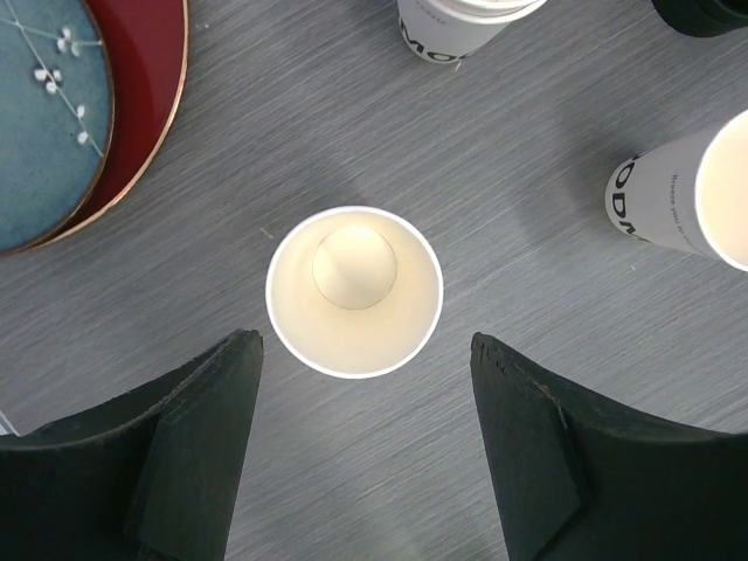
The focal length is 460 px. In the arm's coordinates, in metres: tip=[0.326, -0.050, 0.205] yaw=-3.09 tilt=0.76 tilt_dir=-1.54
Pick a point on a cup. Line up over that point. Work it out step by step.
Cup: pixel (354, 286)
Spot straight below the gripper: (361, 277)
Gap right in the picture ≈ -0.004 m
Gap up in the picture ≈ -0.007 m
Picture right, in the arm's axes = (cos(yaw), sin(yaw)) = (cos(-3.09), sin(-3.09)) = (-0.999, -0.052)
Picture up, in the arm's axes = (-sin(yaw), cos(yaw)) = (0.052, -0.999)
Move = gap right × picture right + gap up × picture up = -0.004 × (-0.999, -0.052) + (-0.007) × (0.052, -0.999) = (0.004, 0.007) m
New position = tip + move = (0.326, -0.050) + (0.004, 0.007) = (0.330, -0.043) m
Distance to move = √(0.004² + 0.007²) = 0.008 m
Lined up already (within 0.02 m)? 0.008 < 0.02, so yes
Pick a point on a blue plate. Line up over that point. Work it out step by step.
Blue plate: pixel (55, 82)
Spot straight below the gripper: (361, 277)
Gap right in the picture ≈ -0.198 m
Gap up in the picture ≈ 0.130 m
Picture right, in the arm's axes = (cos(yaw), sin(yaw)) = (cos(-3.09), sin(-3.09)) = (-0.999, -0.052)
Picture up, in the arm's axes = (-sin(yaw), cos(yaw)) = (0.052, -0.999)
Move = gap right × picture right + gap up × picture up = -0.198 × (-0.999, -0.052) + 0.130 × (0.052, -0.999) = (0.205, -0.120) m
New position = tip + move = (0.326, -0.050) + (0.205, -0.120) = (0.531, -0.170) m
Distance to move = √(0.205² + (-0.120)²) = 0.238 m
Lined up already (within 0.02 m)? 0.238 ≥ 0.02, so no
